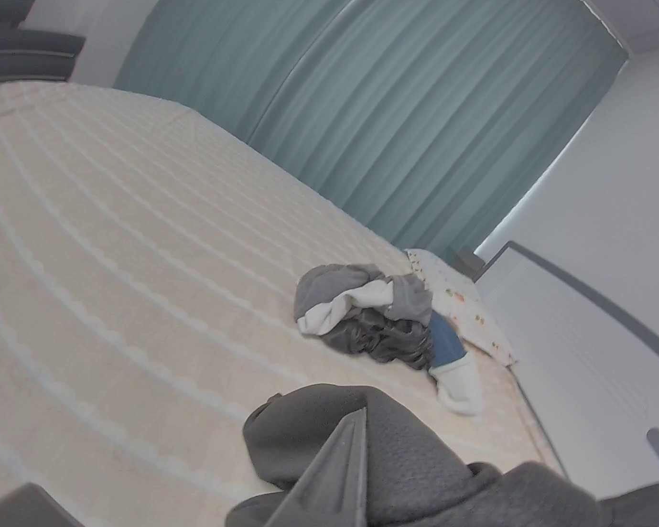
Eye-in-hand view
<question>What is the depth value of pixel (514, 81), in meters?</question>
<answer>1.131 meters.</answer>
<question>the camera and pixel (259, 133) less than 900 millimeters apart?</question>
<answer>No.</answer>
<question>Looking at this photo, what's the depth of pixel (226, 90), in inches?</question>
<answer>60.5 inches.</answer>
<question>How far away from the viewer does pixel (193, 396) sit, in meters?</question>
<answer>0.212 meters.</answer>
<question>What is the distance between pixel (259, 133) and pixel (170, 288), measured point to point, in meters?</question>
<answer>1.611 meters.</answer>
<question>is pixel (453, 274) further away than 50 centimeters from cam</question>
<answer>Yes.</answer>
